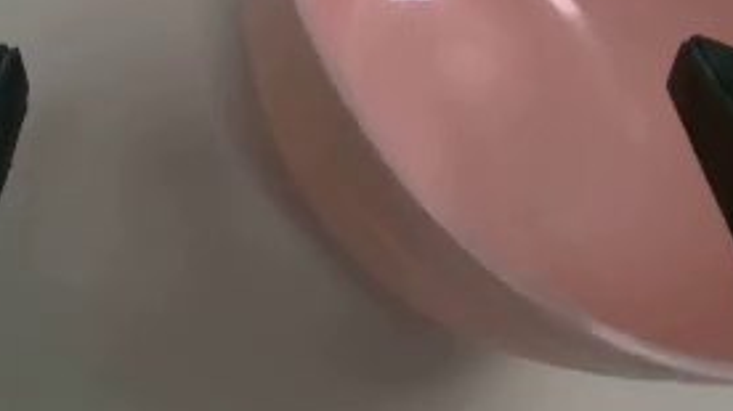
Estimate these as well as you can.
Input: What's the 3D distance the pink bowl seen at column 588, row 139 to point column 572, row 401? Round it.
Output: 0.06 m
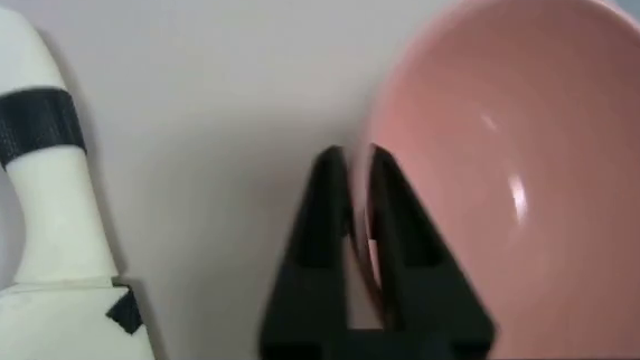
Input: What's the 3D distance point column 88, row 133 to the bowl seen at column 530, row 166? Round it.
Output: 0.19 m
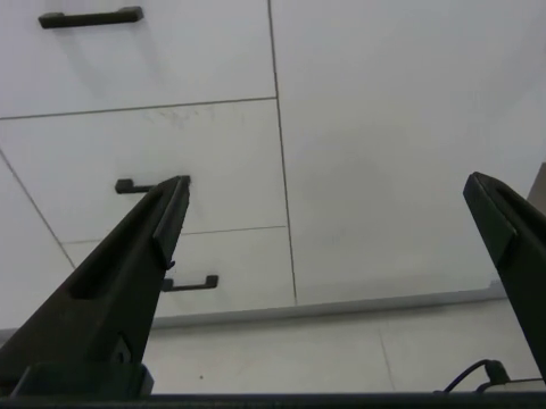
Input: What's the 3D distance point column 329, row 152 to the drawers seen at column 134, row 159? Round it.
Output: 0.26 m
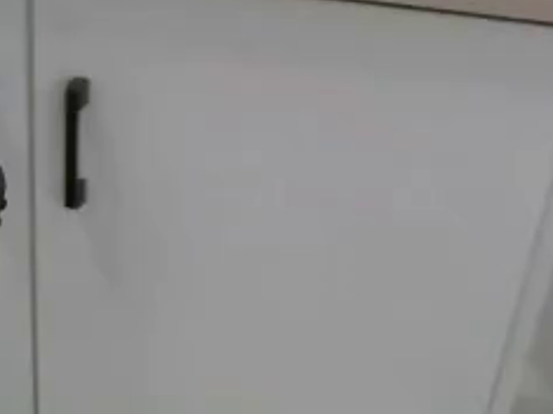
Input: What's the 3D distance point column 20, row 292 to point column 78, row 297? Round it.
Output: 0.05 m
